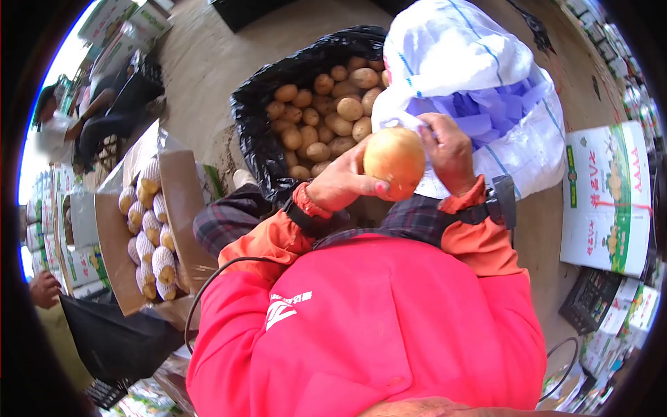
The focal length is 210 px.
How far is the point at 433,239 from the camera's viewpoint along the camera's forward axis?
1.369 ft

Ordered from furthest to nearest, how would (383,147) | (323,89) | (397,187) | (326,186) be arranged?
(323,89) → (326,186) → (397,187) → (383,147)

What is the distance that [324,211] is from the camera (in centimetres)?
28.3

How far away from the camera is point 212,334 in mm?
159

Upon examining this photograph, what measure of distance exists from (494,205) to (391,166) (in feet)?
0.500

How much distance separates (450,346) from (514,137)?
39.4 centimetres

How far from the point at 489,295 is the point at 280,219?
28.6cm

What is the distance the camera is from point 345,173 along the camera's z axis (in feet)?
0.808

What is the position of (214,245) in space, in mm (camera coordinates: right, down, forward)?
(-265, 76, 368)

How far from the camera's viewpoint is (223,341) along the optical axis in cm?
15.2

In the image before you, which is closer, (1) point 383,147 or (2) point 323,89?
(1) point 383,147

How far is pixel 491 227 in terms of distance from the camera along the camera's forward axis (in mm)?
240

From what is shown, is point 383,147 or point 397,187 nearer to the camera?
point 383,147

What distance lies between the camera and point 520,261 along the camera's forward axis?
0.773 metres

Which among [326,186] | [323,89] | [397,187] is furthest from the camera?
[323,89]

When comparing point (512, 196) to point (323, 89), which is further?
point (323, 89)

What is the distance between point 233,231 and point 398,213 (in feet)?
1.187

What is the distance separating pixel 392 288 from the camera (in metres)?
0.199

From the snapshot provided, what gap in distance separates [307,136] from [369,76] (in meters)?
0.272

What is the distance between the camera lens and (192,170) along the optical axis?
0.546 meters

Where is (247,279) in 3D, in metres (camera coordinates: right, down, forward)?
(-0.125, 0.090, 0.241)

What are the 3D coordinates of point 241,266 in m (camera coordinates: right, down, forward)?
(-0.148, 0.082, 0.270)

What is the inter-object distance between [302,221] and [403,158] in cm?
15.0
